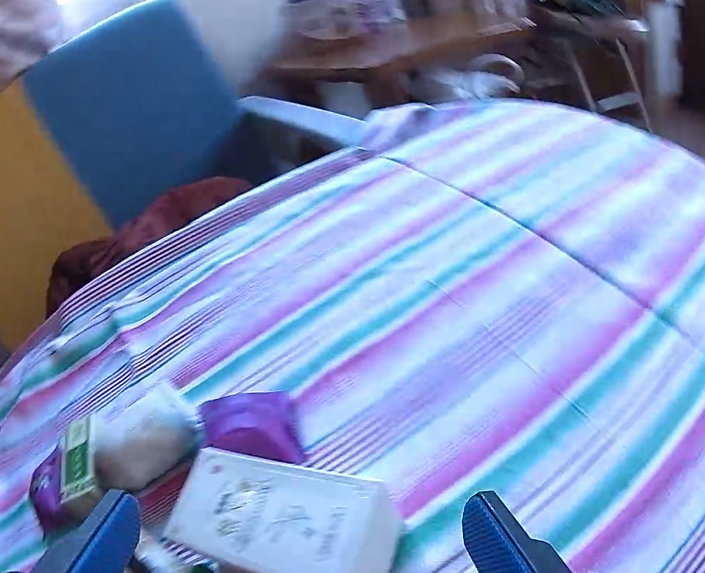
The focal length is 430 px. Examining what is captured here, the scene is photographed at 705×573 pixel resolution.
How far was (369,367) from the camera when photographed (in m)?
0.270

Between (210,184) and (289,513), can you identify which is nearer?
(289,513)

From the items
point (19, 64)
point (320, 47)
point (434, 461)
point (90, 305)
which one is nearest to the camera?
point (434, 461)

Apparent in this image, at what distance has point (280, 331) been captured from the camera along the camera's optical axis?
316mm

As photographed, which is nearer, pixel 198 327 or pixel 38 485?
pixel 38 485

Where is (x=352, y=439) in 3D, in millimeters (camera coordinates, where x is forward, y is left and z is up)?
(235, -1, -87)

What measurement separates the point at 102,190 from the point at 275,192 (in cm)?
52.2

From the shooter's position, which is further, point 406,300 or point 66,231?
point 66,231

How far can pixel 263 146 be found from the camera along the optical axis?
90.1cm

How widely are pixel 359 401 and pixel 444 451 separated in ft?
0.206

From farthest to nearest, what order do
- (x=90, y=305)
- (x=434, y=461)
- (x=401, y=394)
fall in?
1. (x=90, y=305)
2. (x=401, y=394)
3. (x=434, y=461)

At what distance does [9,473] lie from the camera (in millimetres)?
278

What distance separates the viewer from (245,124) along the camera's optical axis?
2.850 feet

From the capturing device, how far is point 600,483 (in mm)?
174

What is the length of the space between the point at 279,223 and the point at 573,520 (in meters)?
0.364

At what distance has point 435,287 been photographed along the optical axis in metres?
0.307

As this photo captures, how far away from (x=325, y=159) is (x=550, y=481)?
0.441 m

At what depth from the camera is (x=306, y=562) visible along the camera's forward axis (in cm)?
14.1

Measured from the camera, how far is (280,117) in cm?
74.1

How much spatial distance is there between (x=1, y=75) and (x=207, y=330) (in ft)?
2.956

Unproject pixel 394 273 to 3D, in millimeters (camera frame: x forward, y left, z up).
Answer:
(330, -32, 11)

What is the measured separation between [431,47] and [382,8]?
1.359ft

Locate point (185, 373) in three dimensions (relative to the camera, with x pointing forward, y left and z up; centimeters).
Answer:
(31.0, 12.9, -6.5)
